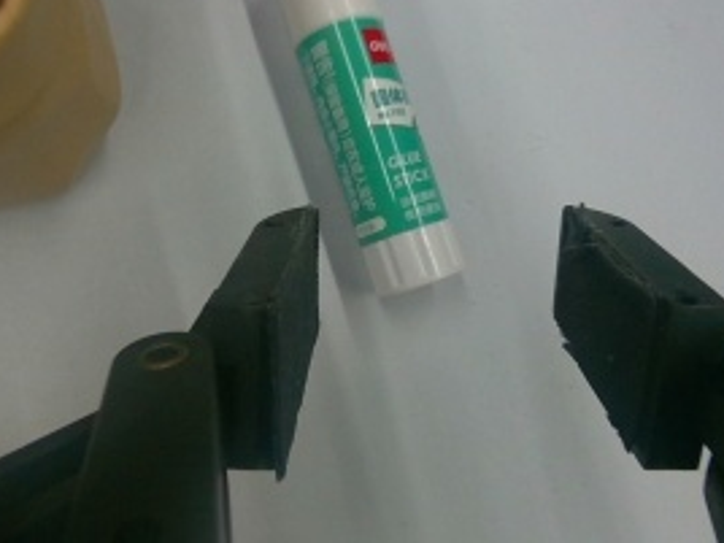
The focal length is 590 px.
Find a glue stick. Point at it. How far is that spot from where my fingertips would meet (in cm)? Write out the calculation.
Where the fingertips would meet: pixel (431, 252), depth ≈ 11.2 cm
Glue stick: pixel (403, 230), depth ≈ 14.6 cm
Forward = object depth - fingertip depth = 14.6 - 11.2 = 3.4 cm
Right of the fingertips ≈ -0.4 cm
Down from the fingertips ≈ -0.3 cm
Distance = √(forward² + right² + down²) = √(3.4² + (-0.4)² + (-0.3)²) = 3.4 cm
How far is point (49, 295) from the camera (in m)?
0.14
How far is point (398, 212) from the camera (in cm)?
14.6
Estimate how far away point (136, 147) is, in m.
0.15
